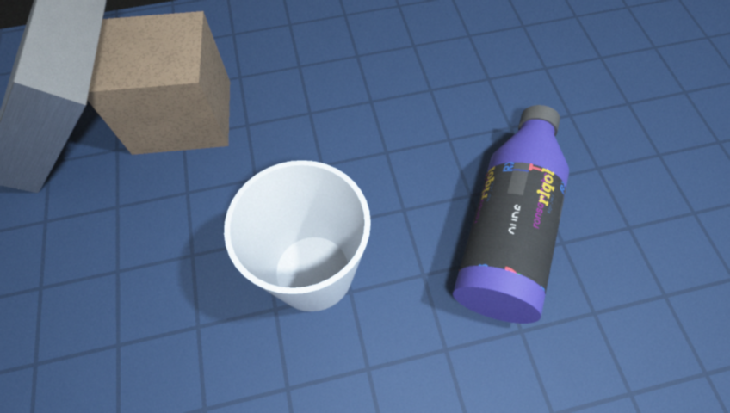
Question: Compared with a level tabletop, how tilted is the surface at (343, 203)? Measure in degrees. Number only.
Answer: 82

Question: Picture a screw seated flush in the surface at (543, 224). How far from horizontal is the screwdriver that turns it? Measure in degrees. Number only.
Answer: 61

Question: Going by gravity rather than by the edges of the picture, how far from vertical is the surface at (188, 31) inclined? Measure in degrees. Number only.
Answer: 90

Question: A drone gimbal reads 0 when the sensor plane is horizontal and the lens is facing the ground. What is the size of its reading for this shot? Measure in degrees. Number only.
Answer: 26

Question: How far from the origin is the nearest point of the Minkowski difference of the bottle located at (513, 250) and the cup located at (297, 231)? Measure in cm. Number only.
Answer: 6.7

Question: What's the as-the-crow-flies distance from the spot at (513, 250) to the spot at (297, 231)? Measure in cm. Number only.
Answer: 15.5

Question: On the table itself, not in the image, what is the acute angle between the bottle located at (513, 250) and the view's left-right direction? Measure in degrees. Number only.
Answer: 70

